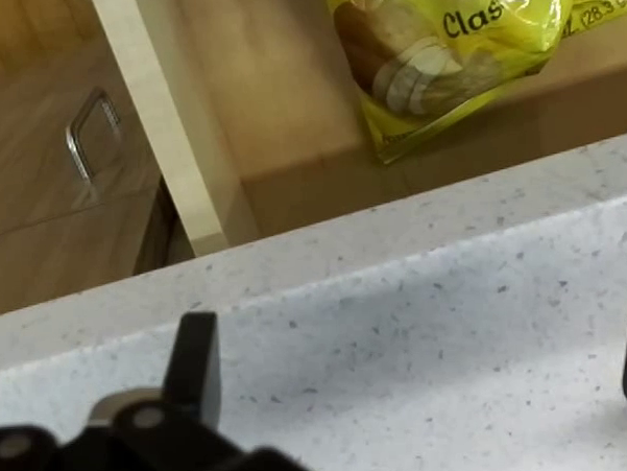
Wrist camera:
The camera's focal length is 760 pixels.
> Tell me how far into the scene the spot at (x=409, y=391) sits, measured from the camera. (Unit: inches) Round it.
9 in
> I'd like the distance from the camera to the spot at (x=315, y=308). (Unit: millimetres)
211 mm
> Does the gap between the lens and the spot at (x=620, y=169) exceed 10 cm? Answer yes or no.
yes
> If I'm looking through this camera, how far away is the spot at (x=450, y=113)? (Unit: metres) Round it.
0.32 m
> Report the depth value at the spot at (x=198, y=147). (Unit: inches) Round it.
11 in
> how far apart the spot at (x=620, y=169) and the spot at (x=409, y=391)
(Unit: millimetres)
86 mm
